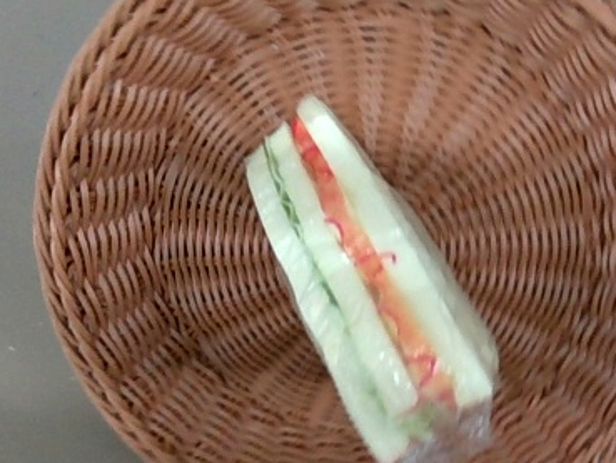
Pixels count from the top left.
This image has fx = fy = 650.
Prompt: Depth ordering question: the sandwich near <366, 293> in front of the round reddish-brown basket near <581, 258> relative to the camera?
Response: Yes.

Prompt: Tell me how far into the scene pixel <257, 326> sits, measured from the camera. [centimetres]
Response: I'd say 33.1 centimetres.

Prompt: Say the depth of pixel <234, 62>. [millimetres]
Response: 303 millimetres.

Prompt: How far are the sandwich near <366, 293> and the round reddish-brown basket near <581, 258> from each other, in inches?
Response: 5.1 inches

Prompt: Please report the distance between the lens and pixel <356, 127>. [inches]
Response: It's about 11.7 inches away.

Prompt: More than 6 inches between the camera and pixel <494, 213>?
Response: Yes.

